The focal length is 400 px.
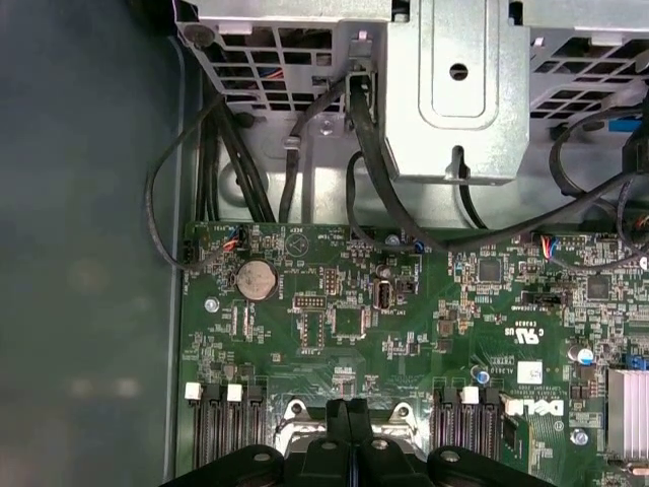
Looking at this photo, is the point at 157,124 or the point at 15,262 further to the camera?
the point at 157,124

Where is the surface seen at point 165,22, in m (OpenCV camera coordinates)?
(-0.068, -0.097, 0.171)

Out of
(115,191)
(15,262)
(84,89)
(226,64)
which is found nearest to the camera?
(15,262)

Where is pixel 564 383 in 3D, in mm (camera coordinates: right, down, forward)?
(128, 71, 211)

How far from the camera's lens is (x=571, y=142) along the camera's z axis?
230mm

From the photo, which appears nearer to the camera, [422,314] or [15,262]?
[15,262]

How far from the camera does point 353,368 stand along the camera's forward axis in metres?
0.21

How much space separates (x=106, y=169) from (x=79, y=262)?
0.118 ft

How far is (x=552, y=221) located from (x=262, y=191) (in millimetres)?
153

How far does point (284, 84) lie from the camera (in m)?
0.19

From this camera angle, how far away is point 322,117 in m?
0.23

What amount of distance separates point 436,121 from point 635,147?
0.316 ft

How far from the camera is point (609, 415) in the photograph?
20.7 cm

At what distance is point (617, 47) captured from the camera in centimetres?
14.6

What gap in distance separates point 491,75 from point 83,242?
14.7 centimetres

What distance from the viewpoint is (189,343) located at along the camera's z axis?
0.698ft

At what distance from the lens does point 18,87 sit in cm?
10.4

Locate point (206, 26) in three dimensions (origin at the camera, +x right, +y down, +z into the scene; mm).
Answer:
(-42, -79, 142)

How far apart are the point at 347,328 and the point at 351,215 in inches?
2.35

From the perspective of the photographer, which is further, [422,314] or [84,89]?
[422,314]

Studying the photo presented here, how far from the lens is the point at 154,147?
7.19 inches

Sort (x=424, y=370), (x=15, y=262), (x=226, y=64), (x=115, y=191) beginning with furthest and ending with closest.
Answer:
1. (x=424, y=370)
2. (x=226, y=64)
3. (x=115, y=191)
4. (x=15, y=262)

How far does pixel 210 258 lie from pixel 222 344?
0.05 metres
